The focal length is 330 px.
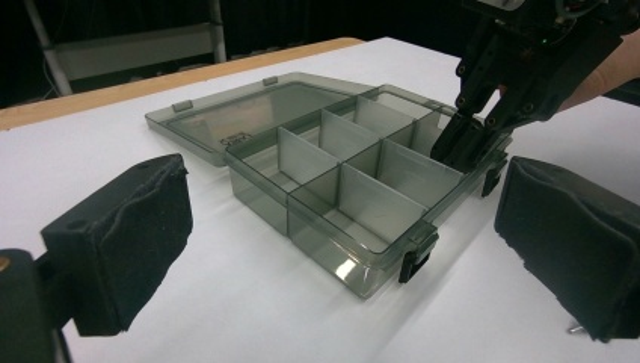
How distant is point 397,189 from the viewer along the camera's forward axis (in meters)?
0.254

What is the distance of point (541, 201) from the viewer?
0.243 ft

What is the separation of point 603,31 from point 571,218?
0.499 ft

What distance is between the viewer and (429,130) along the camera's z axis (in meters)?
0.272

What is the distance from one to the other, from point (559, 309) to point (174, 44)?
76.22 inches

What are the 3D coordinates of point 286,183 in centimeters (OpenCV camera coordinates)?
(-2.7, 0.2, 26.3)

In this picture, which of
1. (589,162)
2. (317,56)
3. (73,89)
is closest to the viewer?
(589,162)

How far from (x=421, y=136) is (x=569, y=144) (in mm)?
202

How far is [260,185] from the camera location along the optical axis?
0.670 ft

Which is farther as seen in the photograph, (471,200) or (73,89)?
(73,89)

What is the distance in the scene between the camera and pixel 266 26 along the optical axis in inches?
92.37

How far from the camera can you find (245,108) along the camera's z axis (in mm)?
369

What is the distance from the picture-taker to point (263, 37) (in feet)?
7.763

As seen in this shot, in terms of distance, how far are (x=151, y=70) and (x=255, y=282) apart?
6.263ft

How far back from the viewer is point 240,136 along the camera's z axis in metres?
0.317

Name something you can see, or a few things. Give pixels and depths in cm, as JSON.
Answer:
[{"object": "box", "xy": [332, 250], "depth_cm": 18.6}]

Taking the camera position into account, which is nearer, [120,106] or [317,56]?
[120,106]

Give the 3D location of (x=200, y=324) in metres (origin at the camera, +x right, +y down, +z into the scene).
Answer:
(-0.062, 0.073, 0.167)
